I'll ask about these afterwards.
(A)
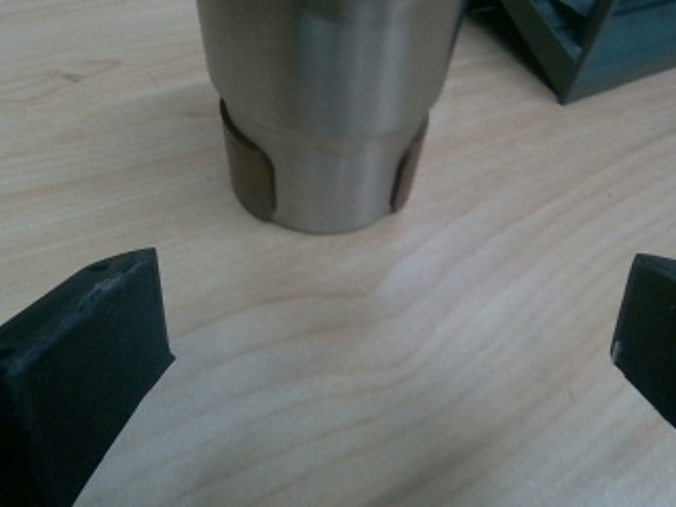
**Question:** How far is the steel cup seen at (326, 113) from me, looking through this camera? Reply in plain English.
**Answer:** Around 116 millimetres.

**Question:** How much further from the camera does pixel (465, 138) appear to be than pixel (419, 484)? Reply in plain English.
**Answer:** Close to 83 millimetres.

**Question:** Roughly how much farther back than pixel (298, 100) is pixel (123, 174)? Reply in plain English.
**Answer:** by 56 millimetres

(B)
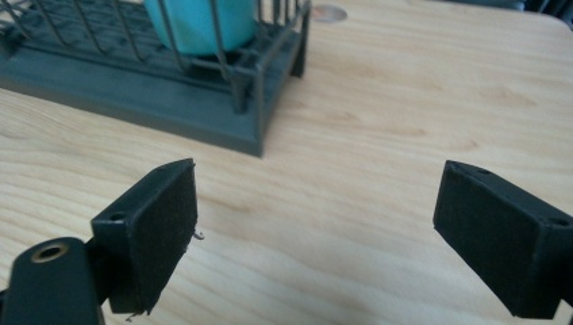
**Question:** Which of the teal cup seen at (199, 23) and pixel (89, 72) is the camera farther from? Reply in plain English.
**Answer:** Pixel (89, 72) is farther.

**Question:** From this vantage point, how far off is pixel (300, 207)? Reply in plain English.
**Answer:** 158 millimetres, roughly.

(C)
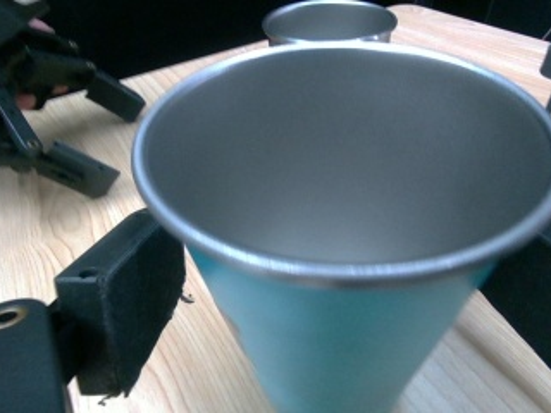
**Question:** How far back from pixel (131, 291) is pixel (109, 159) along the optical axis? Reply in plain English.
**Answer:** Around 211 millimetres, I think.

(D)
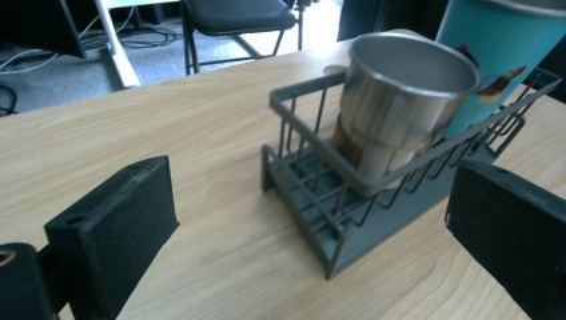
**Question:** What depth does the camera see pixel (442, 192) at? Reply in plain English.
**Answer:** About 256 millimetres from the camera.

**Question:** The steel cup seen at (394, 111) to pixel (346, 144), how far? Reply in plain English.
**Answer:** 45 millimetres or so.

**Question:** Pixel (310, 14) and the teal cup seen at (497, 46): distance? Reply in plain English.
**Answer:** It's about 2363 millimetres.

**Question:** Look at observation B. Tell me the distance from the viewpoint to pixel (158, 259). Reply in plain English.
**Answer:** 69 millimetres, roughly.

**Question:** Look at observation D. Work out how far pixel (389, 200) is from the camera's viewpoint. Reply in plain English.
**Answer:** Close to 236 millimetres.

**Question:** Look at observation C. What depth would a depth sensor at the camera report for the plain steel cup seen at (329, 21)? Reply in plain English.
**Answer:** About 249 millimetres.

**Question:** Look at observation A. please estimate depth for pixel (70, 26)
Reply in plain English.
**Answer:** 230 millimetres, roughly.

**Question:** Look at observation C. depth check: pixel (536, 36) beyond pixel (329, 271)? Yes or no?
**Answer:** yes

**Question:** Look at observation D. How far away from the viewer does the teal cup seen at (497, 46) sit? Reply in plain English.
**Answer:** Depth: 191 millimetres.

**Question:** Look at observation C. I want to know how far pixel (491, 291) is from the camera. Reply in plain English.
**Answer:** 84 millimetres.

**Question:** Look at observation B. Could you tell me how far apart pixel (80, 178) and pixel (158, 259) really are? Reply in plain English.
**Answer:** 134 millimetres

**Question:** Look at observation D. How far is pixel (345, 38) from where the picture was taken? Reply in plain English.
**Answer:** Its depth is about 1556 millimetres.

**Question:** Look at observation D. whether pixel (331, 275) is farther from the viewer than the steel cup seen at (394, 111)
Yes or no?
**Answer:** yes

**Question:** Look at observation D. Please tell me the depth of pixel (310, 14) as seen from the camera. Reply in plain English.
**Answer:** Roughly 2289 millimetres.

